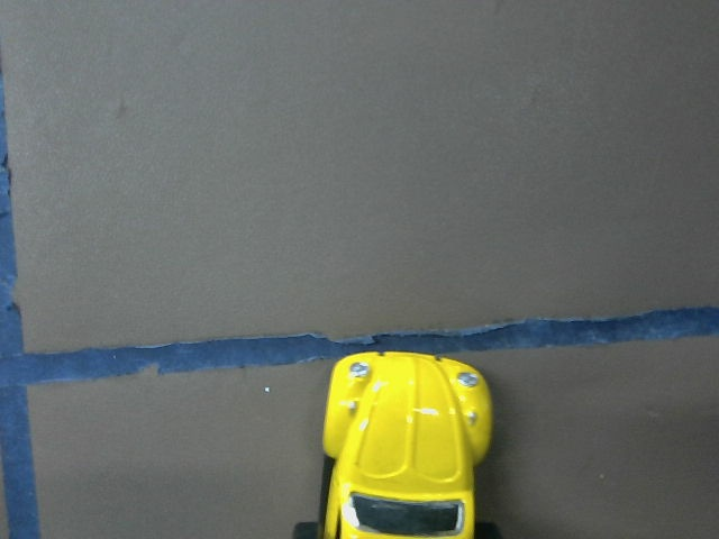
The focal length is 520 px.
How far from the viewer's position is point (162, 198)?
166 millimetres

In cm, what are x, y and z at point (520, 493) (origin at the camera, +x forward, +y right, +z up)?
(16.7, 5.1, -7.1)

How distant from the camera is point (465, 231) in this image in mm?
167

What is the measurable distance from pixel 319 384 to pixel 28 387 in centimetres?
9.2

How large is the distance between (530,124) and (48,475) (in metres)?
0.190

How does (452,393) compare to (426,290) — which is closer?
(452,393)

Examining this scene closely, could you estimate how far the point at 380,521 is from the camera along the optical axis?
0.128 m

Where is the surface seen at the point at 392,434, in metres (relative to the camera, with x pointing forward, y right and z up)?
(0.139, 0.009, -0.043)

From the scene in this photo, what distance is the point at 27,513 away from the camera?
0.166 metres

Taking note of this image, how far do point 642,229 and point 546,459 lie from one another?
80 millimetres

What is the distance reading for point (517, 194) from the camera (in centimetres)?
16.8

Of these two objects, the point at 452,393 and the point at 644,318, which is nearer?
the point at 452,393

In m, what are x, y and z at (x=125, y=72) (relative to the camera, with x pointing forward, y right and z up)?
(0.166, -0.075, 0.064)

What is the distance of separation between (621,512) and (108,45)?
0.223 m

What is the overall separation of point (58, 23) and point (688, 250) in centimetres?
21.5

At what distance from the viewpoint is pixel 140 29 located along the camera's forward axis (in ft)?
0.545

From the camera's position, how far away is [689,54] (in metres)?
0.168

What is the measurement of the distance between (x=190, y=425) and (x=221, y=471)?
0.70 inches

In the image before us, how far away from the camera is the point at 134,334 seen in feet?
0.544

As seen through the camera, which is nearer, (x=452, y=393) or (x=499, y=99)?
(x=452, y=393)

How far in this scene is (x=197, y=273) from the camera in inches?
6.55
